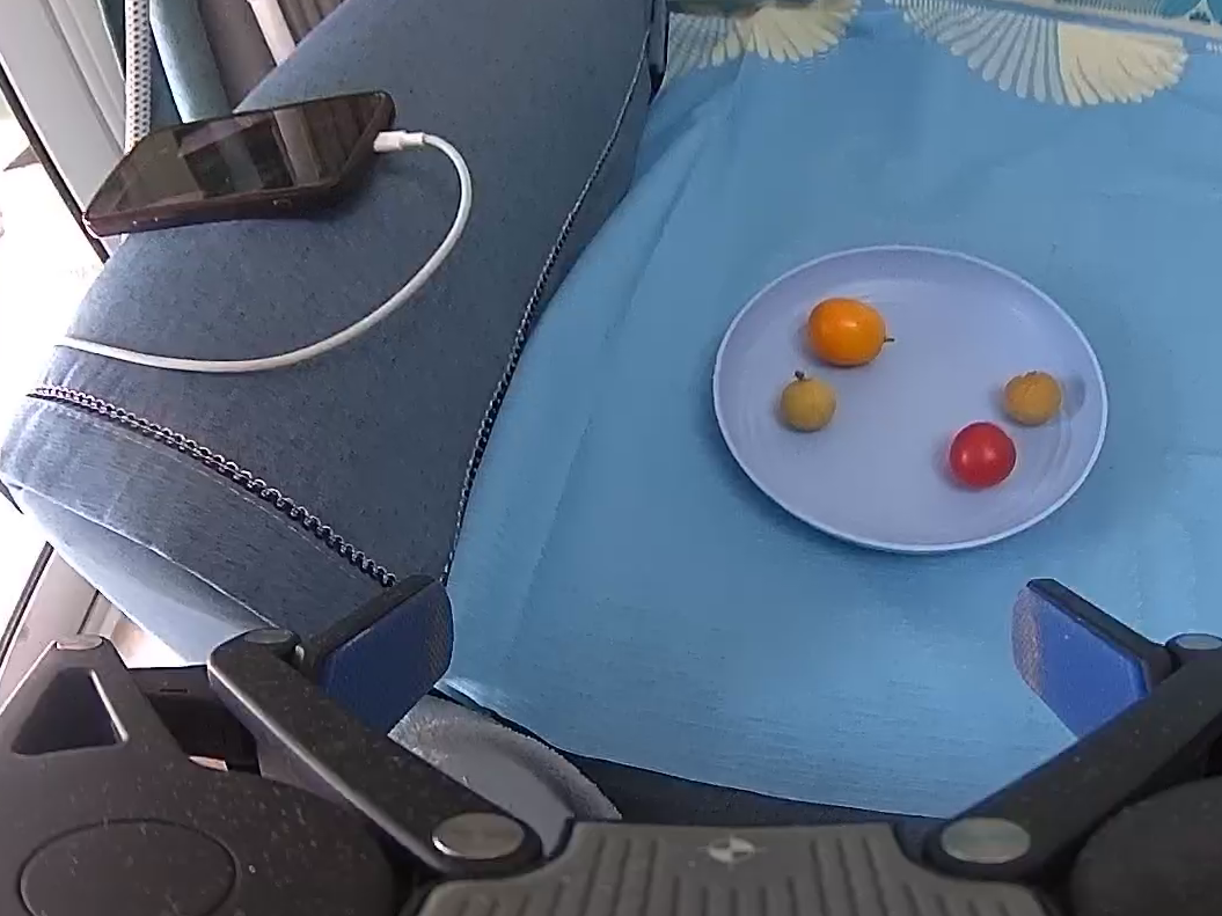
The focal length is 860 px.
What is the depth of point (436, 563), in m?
0.320
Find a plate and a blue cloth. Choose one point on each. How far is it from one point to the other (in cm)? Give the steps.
Plate: pixel (878, 520), depth ≈ 37.2 cm
Blue cloth: pixel (1165, 530), depth ≈ 36.2 cm
Gap in the image plane ≈ 13.7 cm
Depth gap = 37.2 - 36.2 = 1.0 cm
Total distance = √(gap in the image plane² + depth gap²) = √(13.7² + 1.0²) = 13.7 cm
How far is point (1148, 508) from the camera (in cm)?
37.0
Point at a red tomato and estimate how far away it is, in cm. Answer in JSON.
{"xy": [983, 454], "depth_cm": 37.1}
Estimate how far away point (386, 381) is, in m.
0.311
